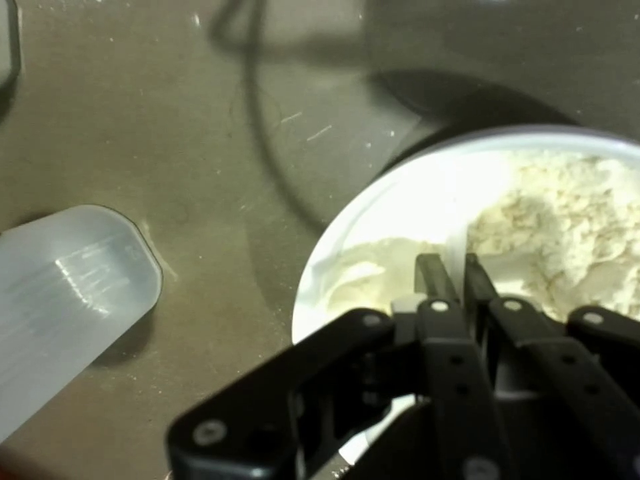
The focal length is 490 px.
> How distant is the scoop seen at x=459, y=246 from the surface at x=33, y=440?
Somewhere around 36.8 cm.
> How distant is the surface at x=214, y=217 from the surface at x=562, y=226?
Somewhere around 16.6 cm.
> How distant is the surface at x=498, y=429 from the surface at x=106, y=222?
Somewhere around 23.9 cm.
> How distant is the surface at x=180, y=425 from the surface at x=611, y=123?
Somewhere around 18.4 cm.
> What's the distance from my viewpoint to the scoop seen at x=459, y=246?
That's 17.0 cm.
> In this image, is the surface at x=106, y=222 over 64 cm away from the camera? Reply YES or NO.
NO
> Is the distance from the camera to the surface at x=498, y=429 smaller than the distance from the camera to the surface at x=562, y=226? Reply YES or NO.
YES
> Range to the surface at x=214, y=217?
Approximately 25.7 cm.
